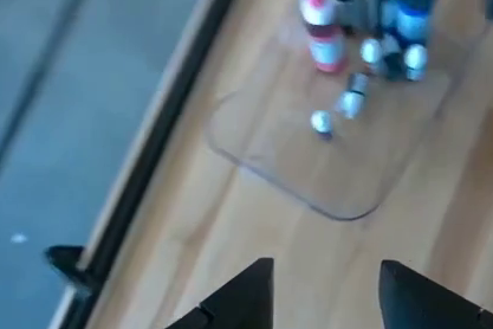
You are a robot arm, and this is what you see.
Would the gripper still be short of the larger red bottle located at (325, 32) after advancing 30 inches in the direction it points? no
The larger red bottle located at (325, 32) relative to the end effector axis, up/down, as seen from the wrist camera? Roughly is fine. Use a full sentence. Relative to where the jaws point in the wrist view, the larger red bottle located at (325, 32) is 4 inches up.
